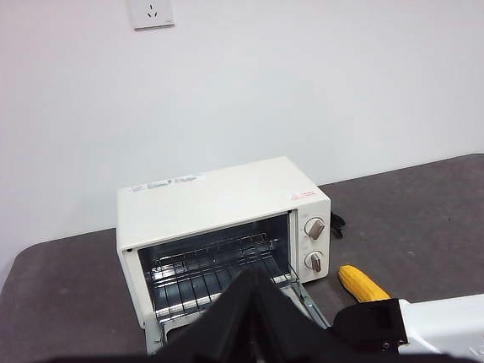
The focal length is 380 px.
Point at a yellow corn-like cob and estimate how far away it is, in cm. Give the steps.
Location: (360, 286)
Edge pixels: (353, 295), (368, 278)
Apparent size = √((368 − 353)² + (295 − 278)²) = 23 px
Physical size ≈ 4.2 cm
Depth = focal length × physical size / apparent size = 380 × 4.2 / 23 = 69.4 cm
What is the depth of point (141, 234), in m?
0.609
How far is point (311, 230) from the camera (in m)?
0.673
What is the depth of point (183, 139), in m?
0.954
